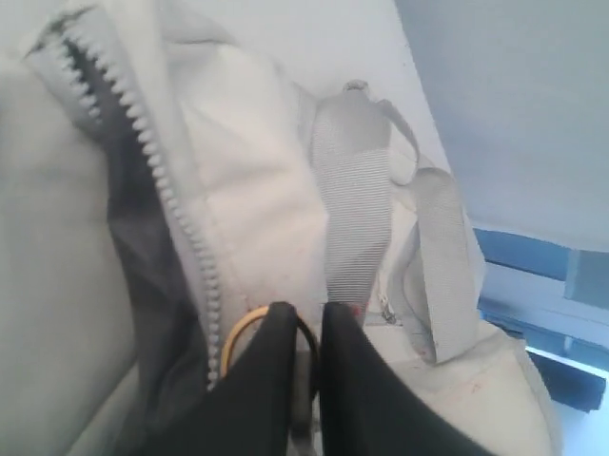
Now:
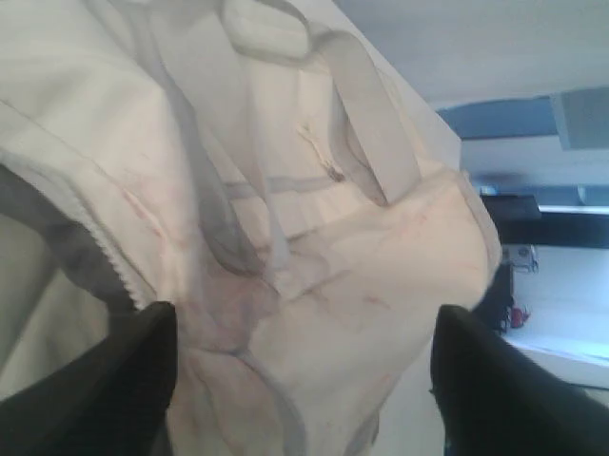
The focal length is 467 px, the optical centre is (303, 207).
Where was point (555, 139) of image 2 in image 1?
[560, 285]
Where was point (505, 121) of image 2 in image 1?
[515, 252]
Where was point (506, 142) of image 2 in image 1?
[510, 272]
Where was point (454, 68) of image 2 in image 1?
[509, 200]
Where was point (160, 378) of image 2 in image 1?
on the gripper
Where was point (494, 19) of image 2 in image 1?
[574, 169]
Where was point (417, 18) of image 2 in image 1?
[495, 143]
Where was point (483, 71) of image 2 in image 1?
[538, 212]
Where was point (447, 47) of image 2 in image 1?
[513, 178]
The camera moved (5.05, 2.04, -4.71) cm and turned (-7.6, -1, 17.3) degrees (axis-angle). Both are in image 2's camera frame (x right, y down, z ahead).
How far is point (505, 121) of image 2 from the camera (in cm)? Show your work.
Match in image 1: (515, 252)
Lens distortion: small
Without the rotation = (515, 252) rotated by (7.6, 1, -17.3) degrees = (520, 124)
Shift in x = 520 − 505 = 15 px
Pixels from centre = 520 − 303 = 217 px
Depth = (focal length × move right − pixels from centre × move ahead) / shift = (467 × 5.05 − 217 × (-4.71)) / 15 = (2358.35 − (-1022.07)) / 15 = 3380.42 / 15 = 225.4 cm
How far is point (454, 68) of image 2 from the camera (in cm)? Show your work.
Match in image 1: (509, 200)
Lens distortion: small
Without the rotation = (509, 200) rotated by (7.6, 1, -17.3) degrees = (502, 74)
Shift in x = 502 − 454 = 48 px
Pixels from centre = 502 − 303 = 199 px
Depth = (focal length × move right − pixels from centre × move ahead) / shift = (467 × 5.05 − 199 × (-4.71)) / 48 = (2358.35 − (-937.29)) / 48 = 3295.64 / 48 = 68.7 cm
